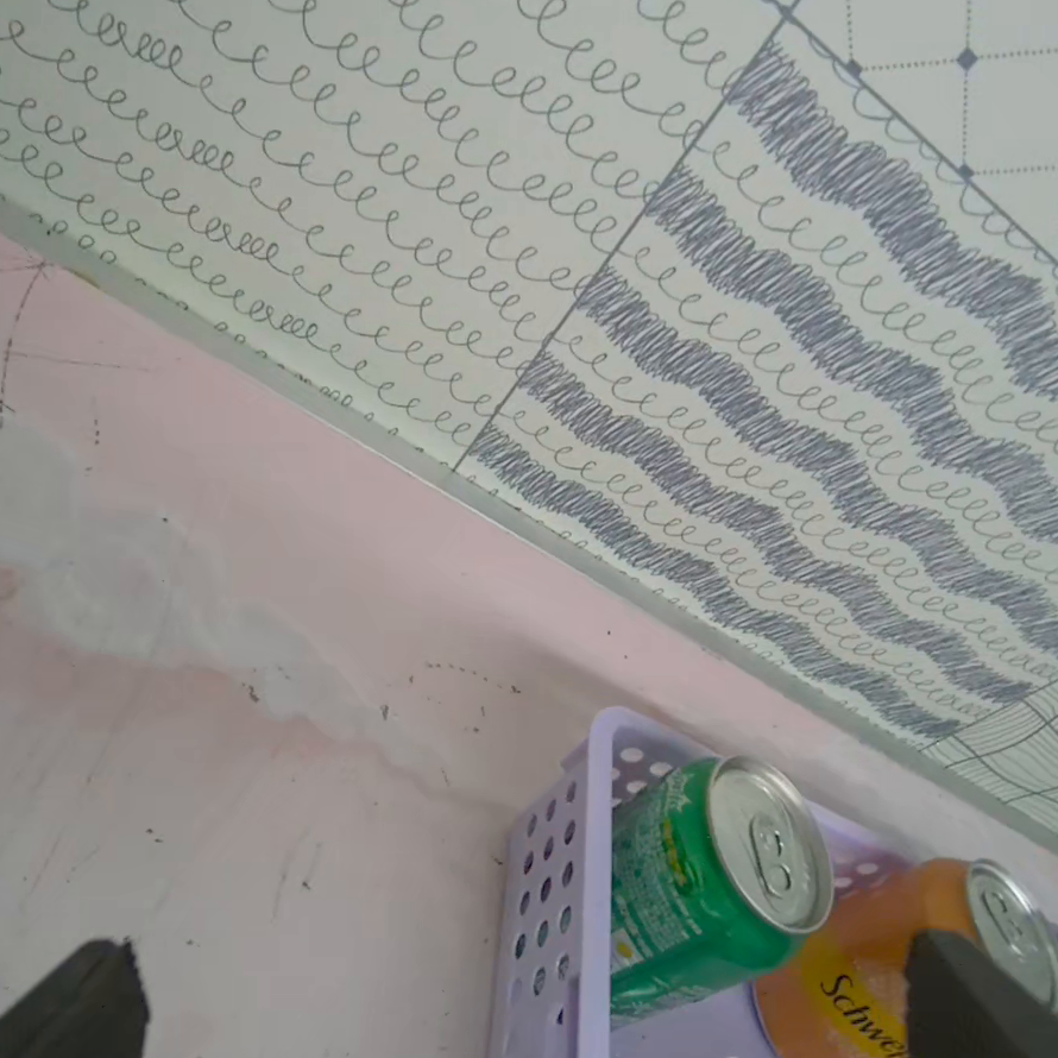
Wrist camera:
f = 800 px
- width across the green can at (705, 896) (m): 0.074
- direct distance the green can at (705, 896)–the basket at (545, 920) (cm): 6.8
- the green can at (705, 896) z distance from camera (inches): 9.8
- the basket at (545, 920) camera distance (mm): 289
